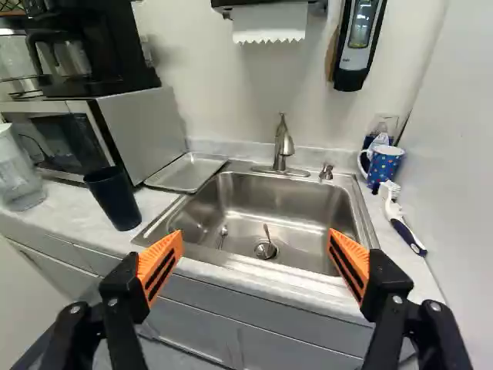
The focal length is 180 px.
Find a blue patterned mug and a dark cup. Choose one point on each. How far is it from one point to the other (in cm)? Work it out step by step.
Blue patterned mug: at (384, 165), depth ≈ 60.0 cm
Dark cup: at (115, 196), depth ≈ 46.1 cm
Difference across the image ≈ 78.7 cm
Depth difference = 60.0 - 46.1 = 13.9 cm
Distance = sqrt(difference across the image^2 + depth difference^2) = sqrt(78.7^2 + 13.9^2) = 79.9 cm
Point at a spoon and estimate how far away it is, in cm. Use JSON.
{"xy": [267, 233], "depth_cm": 78.4}
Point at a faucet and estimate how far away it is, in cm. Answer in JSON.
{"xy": [283, 145], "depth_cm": 55.5}
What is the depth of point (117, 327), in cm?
9.1
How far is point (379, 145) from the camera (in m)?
0.633
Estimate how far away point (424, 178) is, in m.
0.477
